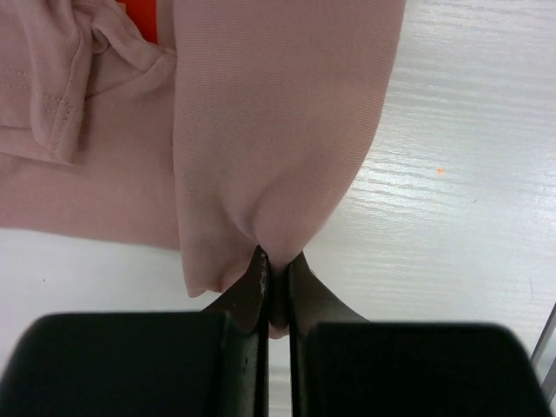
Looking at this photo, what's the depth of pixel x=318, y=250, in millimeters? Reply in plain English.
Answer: From the viewpoint of this photo, pixel x=318, y=250 is 184 mm away.
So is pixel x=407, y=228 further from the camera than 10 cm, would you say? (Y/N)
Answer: Y.
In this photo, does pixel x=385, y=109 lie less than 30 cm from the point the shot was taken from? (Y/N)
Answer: Y.
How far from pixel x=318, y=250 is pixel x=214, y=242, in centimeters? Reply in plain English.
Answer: The distance of pixel x=214, y=242 from pixel x=318, y=250 is about 5.8 cm.
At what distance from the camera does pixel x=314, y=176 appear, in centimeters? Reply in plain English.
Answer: Pixel x=314, y=176 lies at roughly 13.2 cm from the camera.
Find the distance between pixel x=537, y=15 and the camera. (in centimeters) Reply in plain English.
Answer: The z-distance from the camera to pixel x=537, y=15 is 14.0 cm.
